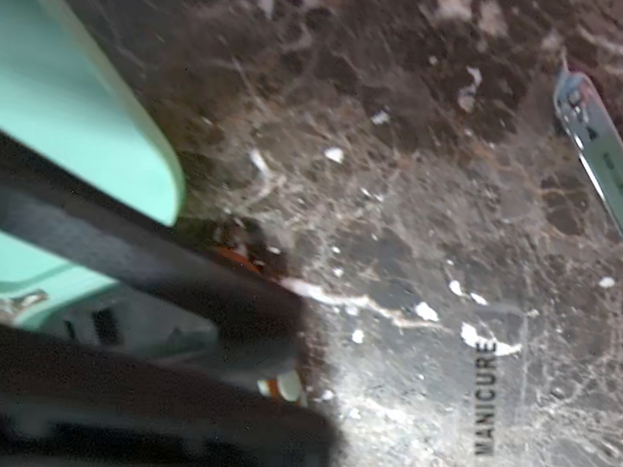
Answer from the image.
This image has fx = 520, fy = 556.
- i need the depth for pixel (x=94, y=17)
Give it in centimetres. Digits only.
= 23.2
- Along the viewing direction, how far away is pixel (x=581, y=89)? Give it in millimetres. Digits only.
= 149
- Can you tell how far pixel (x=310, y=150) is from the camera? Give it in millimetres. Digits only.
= 194
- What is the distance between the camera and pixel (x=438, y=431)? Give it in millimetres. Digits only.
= 175
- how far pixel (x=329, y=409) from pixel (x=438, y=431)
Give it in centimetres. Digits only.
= 4.2
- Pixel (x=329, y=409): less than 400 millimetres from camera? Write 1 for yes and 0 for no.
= 1
